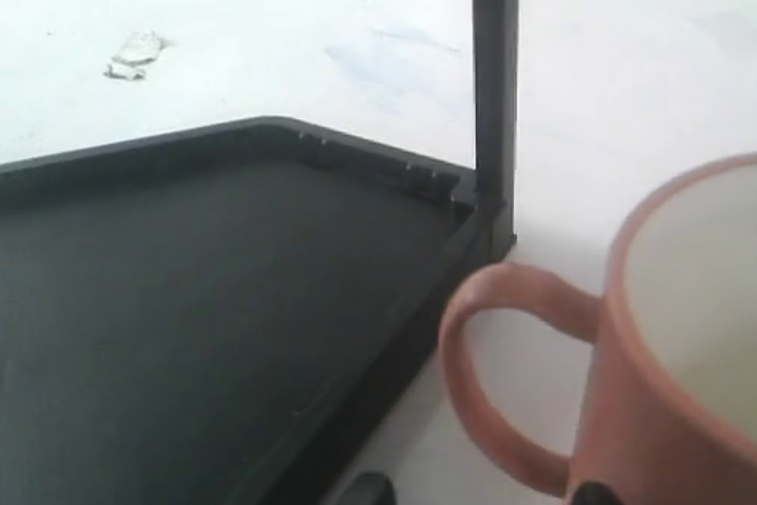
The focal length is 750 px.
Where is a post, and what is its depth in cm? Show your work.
Location: (494, 106)
Endpoints: (476, 129), (514, 129)
Size in pixels = 514 - 476 = 38 px
Actual size ≈ 1.2 cm
Depth = focal length × actual size / size in pixels = 750 × 1.2 / 38 = 23.7 cm
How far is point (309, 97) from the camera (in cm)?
35.4
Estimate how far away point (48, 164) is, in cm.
27.4
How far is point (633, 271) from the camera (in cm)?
13.1
